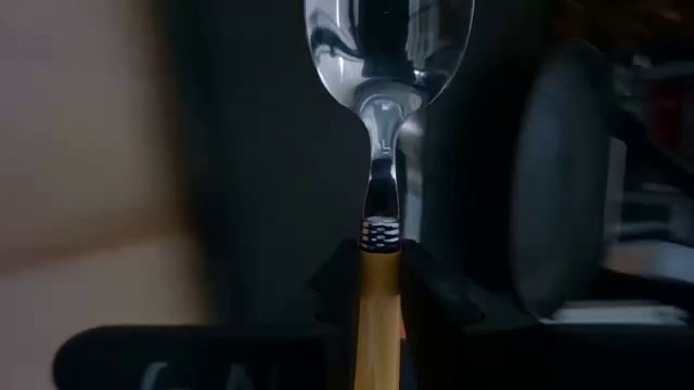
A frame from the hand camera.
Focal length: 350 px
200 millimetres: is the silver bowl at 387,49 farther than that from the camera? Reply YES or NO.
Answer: NO
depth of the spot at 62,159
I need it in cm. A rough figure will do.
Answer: approximately 11 centimetres
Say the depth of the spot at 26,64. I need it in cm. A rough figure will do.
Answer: approximately 10 centimetres
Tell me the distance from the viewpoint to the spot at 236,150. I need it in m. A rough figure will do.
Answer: approximately 0.15 metres
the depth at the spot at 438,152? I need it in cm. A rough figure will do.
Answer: approximately 24 centimetres
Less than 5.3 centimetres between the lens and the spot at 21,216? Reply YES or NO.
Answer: NO
